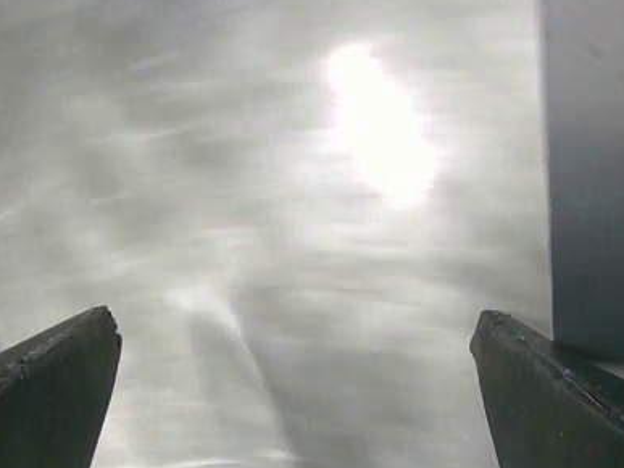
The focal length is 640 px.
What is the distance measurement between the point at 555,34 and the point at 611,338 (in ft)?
0.223

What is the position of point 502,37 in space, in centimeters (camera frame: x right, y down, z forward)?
(4.3, -4.4, 14.2)

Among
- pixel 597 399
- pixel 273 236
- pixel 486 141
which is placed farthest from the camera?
pixel 273 236

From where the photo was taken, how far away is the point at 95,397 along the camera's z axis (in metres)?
0.135

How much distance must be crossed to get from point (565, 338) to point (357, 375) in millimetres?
54

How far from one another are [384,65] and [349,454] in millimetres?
103

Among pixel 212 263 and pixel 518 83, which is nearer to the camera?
pixel 518 83

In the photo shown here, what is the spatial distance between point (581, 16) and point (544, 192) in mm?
38

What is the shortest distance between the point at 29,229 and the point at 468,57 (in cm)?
15.4

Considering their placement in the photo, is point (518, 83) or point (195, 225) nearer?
point (518, 83)

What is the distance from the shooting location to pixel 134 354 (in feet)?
0.663

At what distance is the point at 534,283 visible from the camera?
0.479 feet

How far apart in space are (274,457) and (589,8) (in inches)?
5.57

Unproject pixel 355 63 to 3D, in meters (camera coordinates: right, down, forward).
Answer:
(0.011, -0.042, 0.158)

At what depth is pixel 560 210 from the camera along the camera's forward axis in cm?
14.2

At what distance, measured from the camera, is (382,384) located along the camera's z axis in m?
0.166

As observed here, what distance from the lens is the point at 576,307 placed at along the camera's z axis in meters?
0.143

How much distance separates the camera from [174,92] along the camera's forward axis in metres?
0.182

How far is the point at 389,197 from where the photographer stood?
6.25 inches

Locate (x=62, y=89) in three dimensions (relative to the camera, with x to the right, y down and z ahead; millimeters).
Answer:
(-79, -45, 200)

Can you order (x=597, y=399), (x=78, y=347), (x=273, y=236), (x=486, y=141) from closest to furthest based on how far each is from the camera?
(x=597, y=399) → (x=78, y=347) → (x=486, y=141) → (x=273, y=236)

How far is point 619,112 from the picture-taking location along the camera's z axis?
0.440ft
